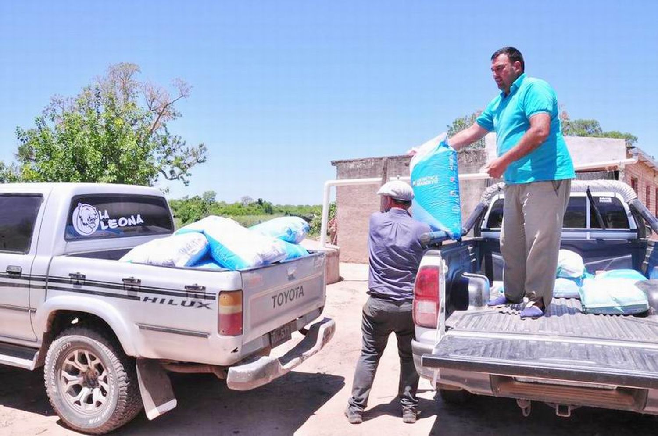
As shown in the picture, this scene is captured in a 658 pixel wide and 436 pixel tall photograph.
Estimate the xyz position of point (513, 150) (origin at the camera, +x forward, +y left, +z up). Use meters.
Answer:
(3.72, -1.27, 0.46)

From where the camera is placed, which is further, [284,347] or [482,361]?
[284,347]

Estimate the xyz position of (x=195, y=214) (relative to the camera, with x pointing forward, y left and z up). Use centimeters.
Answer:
(3953, 970, 27)

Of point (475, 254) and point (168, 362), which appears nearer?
point (168, 362)

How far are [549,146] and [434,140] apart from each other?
110 cm

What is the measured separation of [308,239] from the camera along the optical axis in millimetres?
22094

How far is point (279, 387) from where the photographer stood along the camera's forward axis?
5430mm

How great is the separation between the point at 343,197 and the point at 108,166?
6.64 meters

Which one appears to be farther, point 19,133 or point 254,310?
point 19,133

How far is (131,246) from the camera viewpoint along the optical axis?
5.30m

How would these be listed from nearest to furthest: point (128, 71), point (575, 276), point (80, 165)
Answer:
point (575, 276)
point (80, 165)
point (128, 71)

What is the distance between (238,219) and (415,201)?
35470mm

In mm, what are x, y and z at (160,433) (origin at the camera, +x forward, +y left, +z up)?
(4312, 1340, -1710)

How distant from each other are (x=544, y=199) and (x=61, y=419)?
4265 millimetres

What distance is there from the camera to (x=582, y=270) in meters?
4.91

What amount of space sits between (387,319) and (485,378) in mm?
1365

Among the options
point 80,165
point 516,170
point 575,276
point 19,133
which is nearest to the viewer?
point 516,170

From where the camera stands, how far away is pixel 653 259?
4.95 meters

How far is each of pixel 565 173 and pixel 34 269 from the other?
423 cm

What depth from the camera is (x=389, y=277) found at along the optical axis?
4430mm

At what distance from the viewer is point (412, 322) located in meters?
4.43

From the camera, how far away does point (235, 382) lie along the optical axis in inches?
150

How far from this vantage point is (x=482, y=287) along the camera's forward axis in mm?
4223
